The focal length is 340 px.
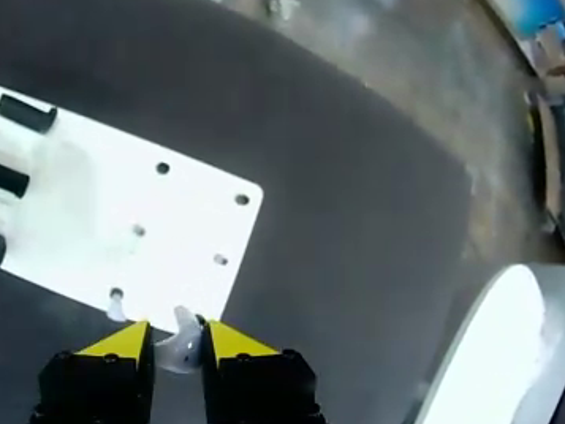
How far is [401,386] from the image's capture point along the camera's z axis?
1.344ft

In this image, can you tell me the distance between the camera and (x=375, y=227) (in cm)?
38.6

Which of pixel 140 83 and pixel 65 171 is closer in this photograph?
pixel 65 171

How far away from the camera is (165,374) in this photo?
281 mm

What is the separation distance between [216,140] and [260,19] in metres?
1.061

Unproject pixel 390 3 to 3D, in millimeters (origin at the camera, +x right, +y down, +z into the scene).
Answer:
(622, -1026, 1418)

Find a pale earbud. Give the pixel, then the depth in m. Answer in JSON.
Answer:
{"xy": [178, 352], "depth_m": 0.107}

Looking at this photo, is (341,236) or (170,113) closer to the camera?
(170,113)

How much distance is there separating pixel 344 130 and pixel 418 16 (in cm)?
163.6

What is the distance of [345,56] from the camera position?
4.210 feet

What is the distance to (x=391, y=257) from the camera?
0.397 m

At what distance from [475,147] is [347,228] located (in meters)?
1.667

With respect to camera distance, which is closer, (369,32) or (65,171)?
(65,171)

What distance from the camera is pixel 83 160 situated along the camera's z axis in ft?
0.818

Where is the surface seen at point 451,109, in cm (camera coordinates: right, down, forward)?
(91.0, -50.1, 152.9)

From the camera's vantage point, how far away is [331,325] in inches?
14.10

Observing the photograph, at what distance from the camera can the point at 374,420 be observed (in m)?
0.391

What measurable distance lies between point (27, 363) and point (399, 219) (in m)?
0.439
